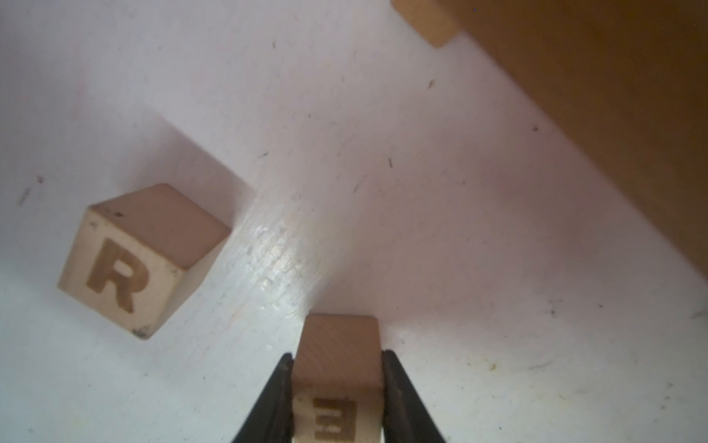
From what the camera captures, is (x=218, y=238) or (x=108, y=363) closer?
(x=218, y=238)

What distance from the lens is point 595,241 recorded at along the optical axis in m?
0.096

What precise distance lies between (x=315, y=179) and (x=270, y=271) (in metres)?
0.039

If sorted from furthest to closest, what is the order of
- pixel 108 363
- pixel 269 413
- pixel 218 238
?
1. pixel 108 363
2. pixel 218 238
3. pixel 269 413

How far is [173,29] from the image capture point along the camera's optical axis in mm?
76

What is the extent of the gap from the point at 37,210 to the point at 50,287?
0.109 feet

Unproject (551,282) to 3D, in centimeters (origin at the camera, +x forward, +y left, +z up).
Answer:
(10.1, -7.3, -2.1)

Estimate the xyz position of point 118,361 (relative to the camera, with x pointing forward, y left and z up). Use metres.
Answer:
(0.118, 0.110, -0.061)

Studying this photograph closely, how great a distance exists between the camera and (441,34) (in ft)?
0.249

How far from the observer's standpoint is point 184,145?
8.7 centimetres

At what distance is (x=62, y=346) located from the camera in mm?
116

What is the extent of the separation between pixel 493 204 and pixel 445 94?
0.038 m

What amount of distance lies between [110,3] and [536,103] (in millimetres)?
132

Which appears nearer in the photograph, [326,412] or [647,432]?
[326,412]

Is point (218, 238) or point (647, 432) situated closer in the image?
point (218, 238)

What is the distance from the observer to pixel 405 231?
9.6 centimetres

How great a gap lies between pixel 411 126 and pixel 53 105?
120mm

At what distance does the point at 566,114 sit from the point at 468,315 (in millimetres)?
72

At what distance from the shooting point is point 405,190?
0.092 meters

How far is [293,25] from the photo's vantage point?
3.00 inches

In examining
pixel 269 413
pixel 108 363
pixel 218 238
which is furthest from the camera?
pixel 108 363

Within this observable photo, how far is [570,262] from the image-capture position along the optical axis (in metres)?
0.099

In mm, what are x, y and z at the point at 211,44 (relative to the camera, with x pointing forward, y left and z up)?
(77, 44, 51)
